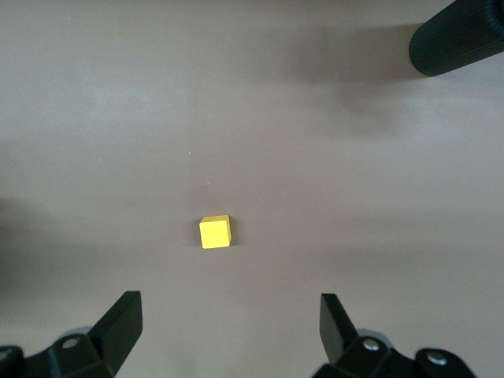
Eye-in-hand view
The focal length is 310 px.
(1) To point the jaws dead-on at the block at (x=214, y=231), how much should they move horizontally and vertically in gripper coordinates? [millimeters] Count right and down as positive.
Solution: (-56, 59)
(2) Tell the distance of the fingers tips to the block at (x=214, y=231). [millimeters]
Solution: 386
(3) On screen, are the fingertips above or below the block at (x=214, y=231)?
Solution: below
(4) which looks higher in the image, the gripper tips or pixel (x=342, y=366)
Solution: the gripper tips
